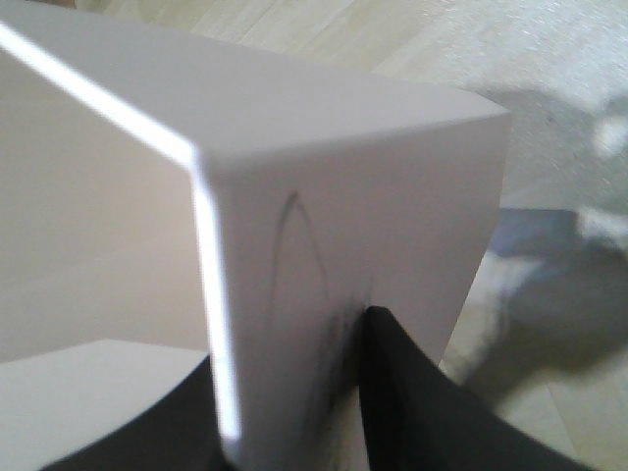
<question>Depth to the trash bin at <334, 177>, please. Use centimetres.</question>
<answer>8.1 cm from the camera.</answer>
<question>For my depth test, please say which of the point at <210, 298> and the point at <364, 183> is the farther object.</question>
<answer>The point at <364, 183>.</answer>
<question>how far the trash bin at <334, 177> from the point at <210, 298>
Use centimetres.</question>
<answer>Around 3.0 cm, point to point.</answer>
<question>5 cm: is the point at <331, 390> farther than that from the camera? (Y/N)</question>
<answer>Y</answer>
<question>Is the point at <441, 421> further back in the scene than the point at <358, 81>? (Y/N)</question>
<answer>N</answer>
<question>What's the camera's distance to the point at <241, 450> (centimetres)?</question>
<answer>It's 6.6 cm away.</answer>
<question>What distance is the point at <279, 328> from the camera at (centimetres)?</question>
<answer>The point at <279, 328> sits about 7.5 cm away.</answer>
